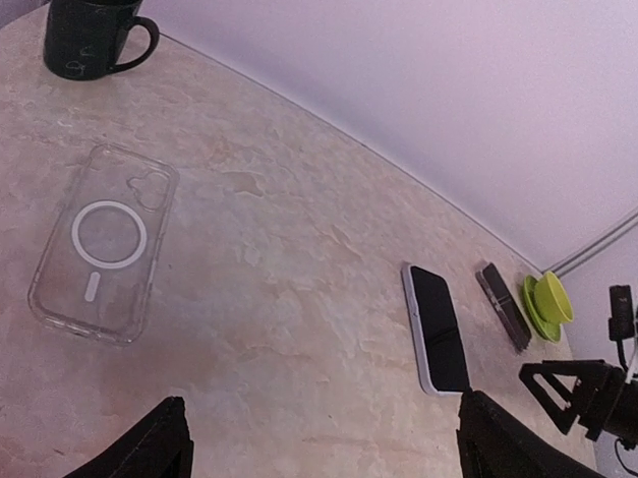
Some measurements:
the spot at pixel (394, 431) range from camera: 10.6 in.
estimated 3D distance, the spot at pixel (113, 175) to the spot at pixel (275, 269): 6.0 in.
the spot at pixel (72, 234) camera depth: 7.9 in.
